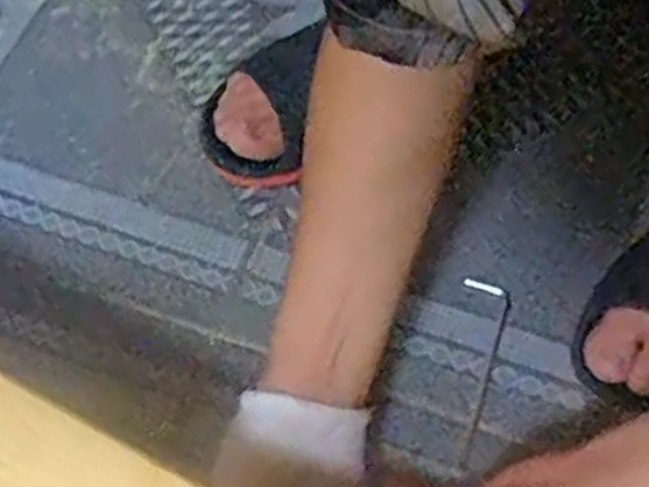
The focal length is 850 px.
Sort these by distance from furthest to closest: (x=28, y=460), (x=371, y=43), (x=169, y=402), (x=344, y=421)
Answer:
1. (x=169, y=402)
2. (x=344, y=421)
3. (x=371, y=43)
4. (x=28, y=460)

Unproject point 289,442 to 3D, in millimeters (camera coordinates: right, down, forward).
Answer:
(-18, 102, 433)

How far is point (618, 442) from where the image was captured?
395 millimetres

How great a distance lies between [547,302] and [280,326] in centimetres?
19.7

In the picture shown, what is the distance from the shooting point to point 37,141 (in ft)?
1.96

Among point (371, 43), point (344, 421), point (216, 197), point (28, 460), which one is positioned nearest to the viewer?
point (28, 460)

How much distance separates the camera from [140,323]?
21.16 inches

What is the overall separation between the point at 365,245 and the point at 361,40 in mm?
100

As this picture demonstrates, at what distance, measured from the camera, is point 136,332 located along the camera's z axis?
53.5cm

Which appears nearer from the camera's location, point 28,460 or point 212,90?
point 28,460

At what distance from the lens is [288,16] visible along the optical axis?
2.101 feet

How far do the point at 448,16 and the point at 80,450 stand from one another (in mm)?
231

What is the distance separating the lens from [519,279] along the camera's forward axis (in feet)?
1.81

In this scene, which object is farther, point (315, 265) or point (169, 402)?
point (169, 402)

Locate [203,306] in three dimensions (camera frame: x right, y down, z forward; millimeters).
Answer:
(-77, 41, 542)

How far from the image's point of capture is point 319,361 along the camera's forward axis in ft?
1.44

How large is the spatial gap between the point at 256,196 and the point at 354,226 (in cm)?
16.0

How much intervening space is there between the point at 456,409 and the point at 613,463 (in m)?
0.14

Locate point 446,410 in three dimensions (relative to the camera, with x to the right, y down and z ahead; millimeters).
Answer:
(74, 102, 515)

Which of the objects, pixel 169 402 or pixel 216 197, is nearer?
pixel 169 402

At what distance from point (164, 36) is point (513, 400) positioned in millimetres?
368

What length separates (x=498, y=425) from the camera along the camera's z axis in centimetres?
51.3

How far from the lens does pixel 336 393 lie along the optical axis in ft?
1.44
